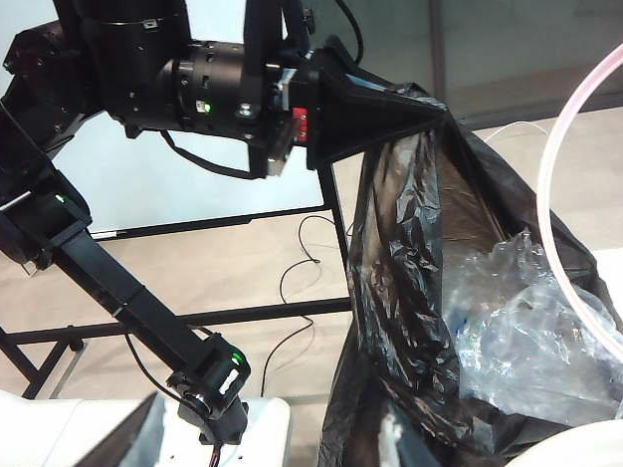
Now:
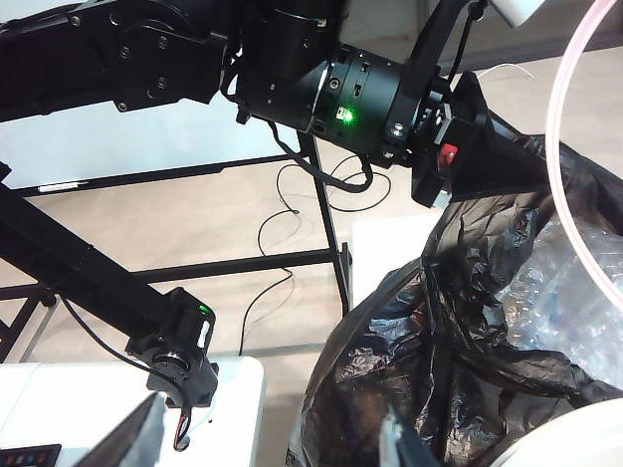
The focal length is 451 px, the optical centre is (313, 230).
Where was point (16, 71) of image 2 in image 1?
moved
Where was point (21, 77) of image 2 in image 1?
moved
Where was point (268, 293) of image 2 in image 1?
[289, 341]
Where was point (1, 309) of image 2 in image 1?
[32, 352]
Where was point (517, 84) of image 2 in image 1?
[532, 140]
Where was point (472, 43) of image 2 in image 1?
[485, 101]
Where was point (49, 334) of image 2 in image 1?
[75, 378]
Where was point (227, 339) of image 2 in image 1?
[249, 385]
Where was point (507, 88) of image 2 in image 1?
[523, 144]
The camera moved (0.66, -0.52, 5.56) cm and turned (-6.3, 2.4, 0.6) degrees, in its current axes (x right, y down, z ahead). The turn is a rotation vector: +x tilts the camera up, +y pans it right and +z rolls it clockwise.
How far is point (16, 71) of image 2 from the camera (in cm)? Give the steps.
Match in image 1: it moved, so can't triangulate
Depth by eye ≈ 26.4 cm
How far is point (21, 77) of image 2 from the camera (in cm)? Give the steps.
Match in image 1: it moved, so can't triangulate
Depth by eye ≈ 26.7 cm
